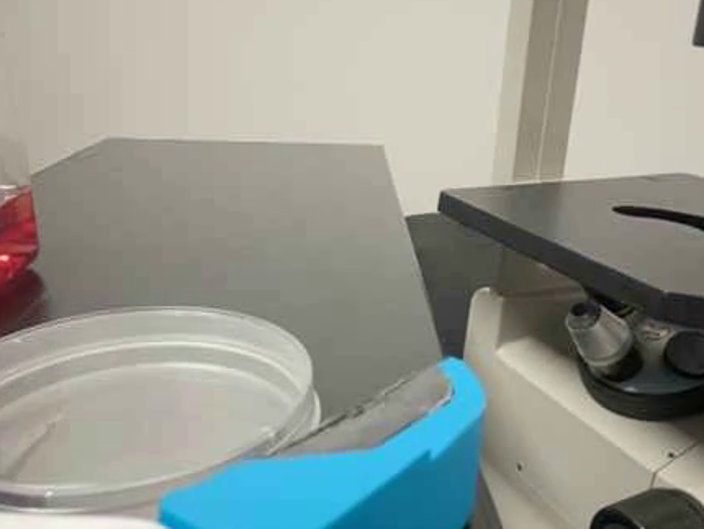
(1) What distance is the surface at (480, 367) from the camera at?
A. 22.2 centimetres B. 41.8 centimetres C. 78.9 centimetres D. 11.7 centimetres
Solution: B
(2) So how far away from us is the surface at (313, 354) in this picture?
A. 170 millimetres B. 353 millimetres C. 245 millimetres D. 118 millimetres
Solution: C
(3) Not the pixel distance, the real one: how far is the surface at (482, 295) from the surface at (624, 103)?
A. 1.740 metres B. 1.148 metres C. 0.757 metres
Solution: C
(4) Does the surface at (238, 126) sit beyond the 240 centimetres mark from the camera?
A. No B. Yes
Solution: A
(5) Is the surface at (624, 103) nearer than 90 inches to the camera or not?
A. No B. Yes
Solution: B
